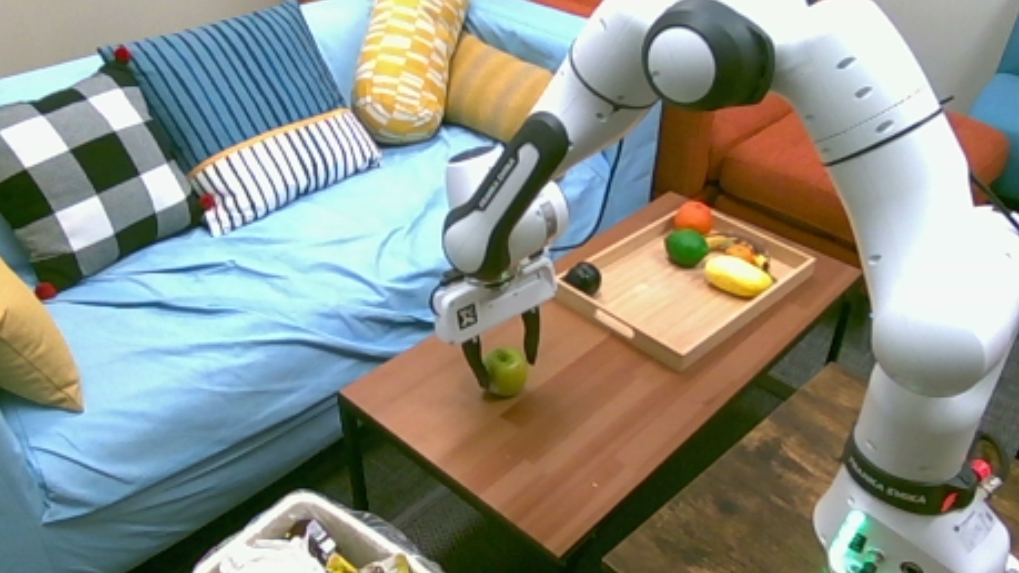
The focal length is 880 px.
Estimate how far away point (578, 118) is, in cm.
95.2
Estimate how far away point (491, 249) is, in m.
1.055
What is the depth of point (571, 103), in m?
0.952
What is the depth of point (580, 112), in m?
0.950
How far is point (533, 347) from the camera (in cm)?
133.2
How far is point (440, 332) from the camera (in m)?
1.229
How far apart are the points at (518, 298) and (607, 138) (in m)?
0.367
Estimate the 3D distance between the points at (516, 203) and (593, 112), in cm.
13.9
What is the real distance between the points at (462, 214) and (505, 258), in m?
0.074
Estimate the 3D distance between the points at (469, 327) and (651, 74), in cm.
47.5
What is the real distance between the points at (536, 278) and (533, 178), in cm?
32.5
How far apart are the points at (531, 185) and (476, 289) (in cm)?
27.4
